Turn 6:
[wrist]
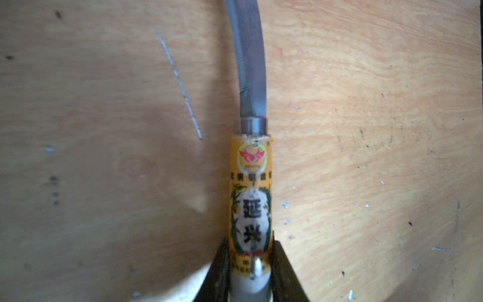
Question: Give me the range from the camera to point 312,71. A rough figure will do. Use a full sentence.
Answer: Point 312,71 lies at roughly 0.12 meters from the camera.

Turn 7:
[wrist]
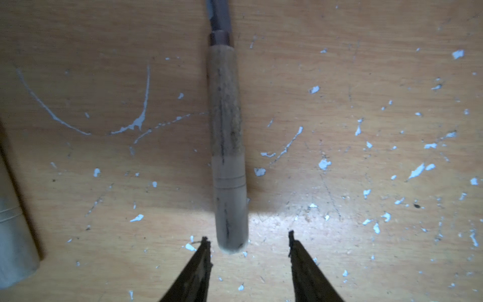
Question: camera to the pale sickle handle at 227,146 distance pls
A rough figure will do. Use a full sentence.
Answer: The z-distance from the camera to the pale sickle handle at 227,146 is 0.11 meters.

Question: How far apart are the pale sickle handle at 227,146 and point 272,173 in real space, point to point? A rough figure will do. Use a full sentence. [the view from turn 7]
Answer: Taking depth into account, the pale sickle handle at 227,146 and point 272,173 are 0.04 meters apart.

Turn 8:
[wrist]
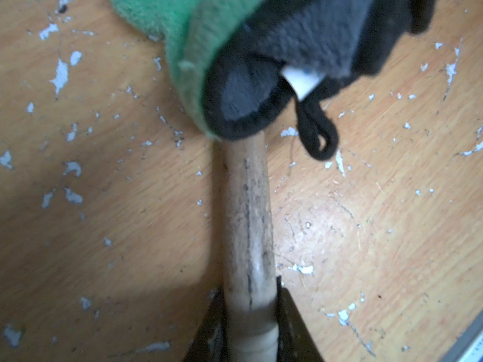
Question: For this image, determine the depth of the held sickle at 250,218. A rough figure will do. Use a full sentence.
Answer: The depth at the held sickle at 250,218 is 0.08 meters.

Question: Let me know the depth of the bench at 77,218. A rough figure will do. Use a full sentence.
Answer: The photo places the bench at 77,218 at a depth of 0.09 meters.

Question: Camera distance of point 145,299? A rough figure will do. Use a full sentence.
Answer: The estimated depth of point 145,299 from the camera is 0.09 meters.

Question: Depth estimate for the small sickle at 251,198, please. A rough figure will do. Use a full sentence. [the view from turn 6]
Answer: The estimated depth of the small sickle at 251,198 from the camera is 0.08 meters.

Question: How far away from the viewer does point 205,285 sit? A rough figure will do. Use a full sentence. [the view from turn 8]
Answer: The distance from the camera to point 205,285 comes out to 0.10 meters.

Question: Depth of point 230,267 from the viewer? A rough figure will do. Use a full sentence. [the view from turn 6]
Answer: In camera coordinates, point 230,267 has a depth of 0.08 meters.

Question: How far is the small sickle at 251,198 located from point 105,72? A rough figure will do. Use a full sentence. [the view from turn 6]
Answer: The real-world distance between the small sickle at 251,198 and point 105,72 is approximately 0.08 meters.

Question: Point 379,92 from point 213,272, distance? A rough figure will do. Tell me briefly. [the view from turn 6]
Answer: Straight-line distance, point 379,92 to point 213,272: 0.19 meters.

